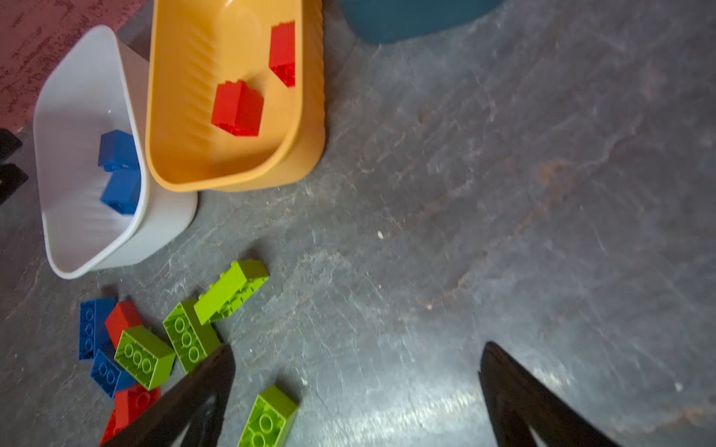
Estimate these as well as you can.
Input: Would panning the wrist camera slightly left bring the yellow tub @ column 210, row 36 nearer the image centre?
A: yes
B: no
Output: A
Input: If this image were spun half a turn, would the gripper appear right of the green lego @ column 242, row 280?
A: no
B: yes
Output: A
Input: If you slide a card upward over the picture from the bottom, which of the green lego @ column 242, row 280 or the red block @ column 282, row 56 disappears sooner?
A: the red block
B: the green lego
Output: B
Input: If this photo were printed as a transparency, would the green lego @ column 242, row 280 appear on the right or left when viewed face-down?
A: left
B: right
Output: B
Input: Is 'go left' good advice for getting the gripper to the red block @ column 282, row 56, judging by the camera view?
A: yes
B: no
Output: A
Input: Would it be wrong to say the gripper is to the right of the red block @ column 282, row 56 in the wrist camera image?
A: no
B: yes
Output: A
